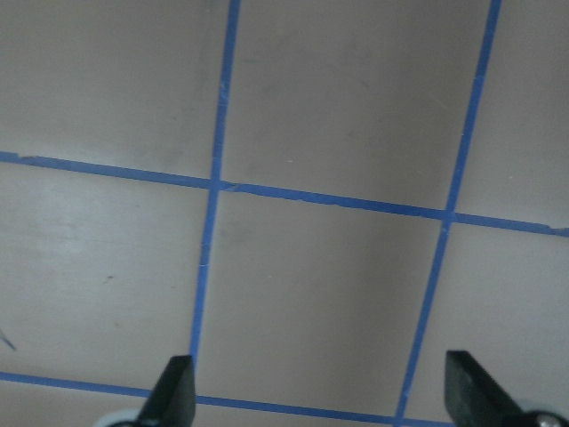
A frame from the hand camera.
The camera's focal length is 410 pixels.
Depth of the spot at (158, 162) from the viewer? ~0.40 metres
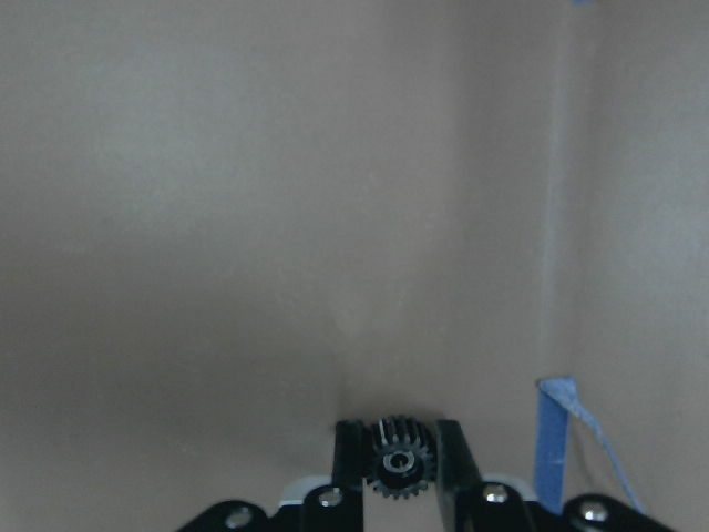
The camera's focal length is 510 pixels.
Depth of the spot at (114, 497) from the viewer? ~0.16 metres
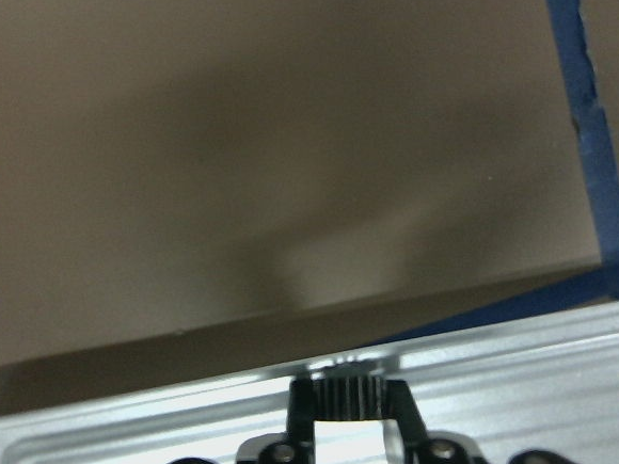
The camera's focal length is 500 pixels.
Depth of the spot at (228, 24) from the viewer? ~0.14 metres
